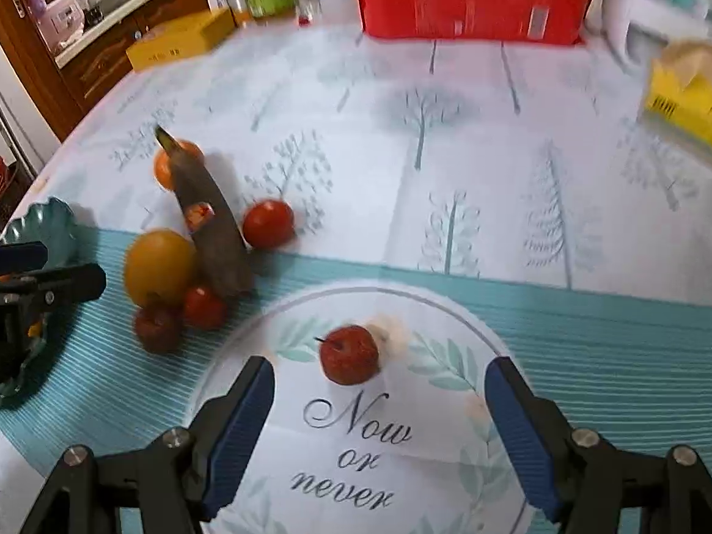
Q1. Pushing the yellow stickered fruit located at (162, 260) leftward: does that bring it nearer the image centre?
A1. no

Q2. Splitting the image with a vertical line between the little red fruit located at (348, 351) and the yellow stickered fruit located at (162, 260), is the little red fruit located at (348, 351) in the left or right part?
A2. right

